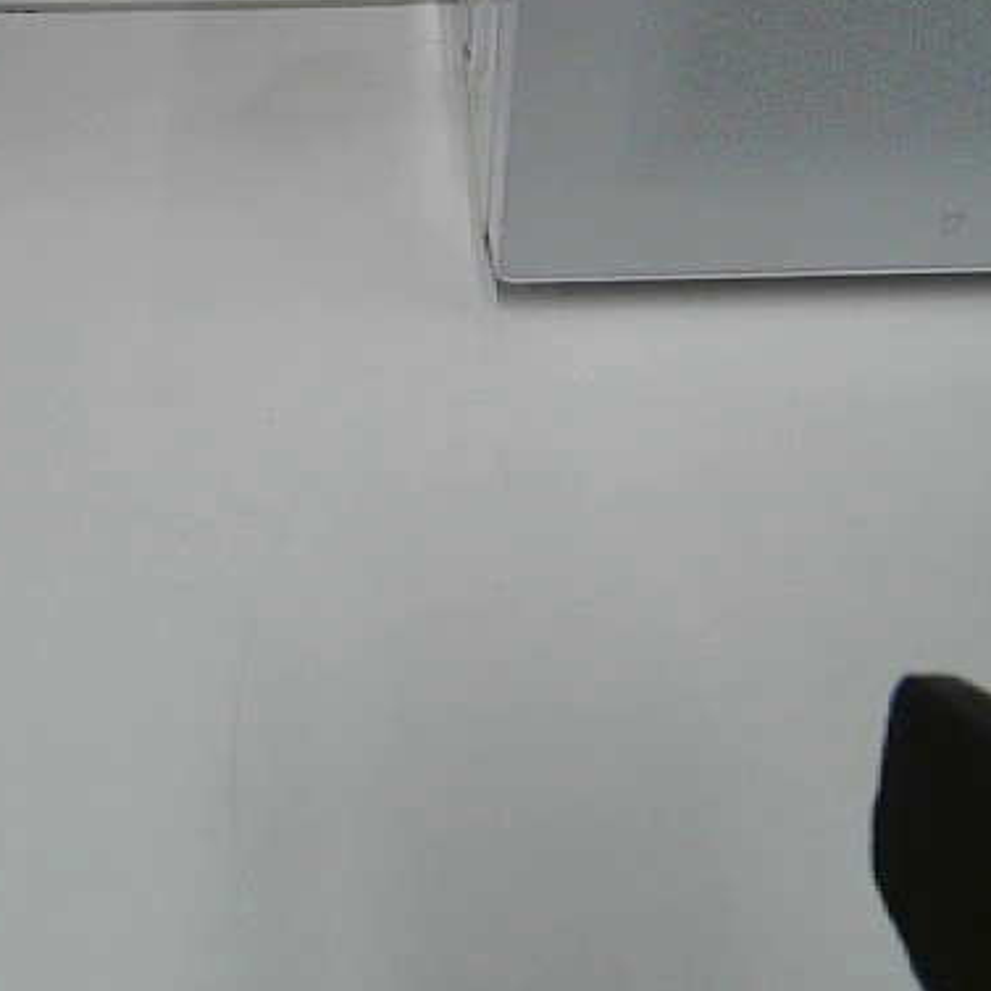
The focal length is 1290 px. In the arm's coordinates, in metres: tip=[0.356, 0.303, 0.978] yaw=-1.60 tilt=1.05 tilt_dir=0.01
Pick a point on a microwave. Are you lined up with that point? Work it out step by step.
Microwave: at (713, 101)
Going straight down, the gripper lands: below the image
Gap right in the image ≈ 0.113 m
Gap up in the image ≈ 0.351 m
Image right, in the arm's axes = (cos(yaw), sin(yaw)) = (cos(-1.60), sin(-1.60)) = (-0.029, -1.000)
Image up, in the arm's axes = (-sin(yaw), cos(yaw)) = (1.000, -0.029)
Move = gap right * image right + gap up * image up = 0.113 * (-0.029, -1.000) + 0.351 * (1.000, -0.029) = (0.348, -0.123) m
Goal = tip + move = (0.356, 0.303) + (0.348, -0.123) = (0.704, 0.180) m
Length of the move = sqrt(0.348^2 + (-0.123)^2) = 0.369 m
Lined up (within 0.02 m)? 0.369 >= 0.02, so no
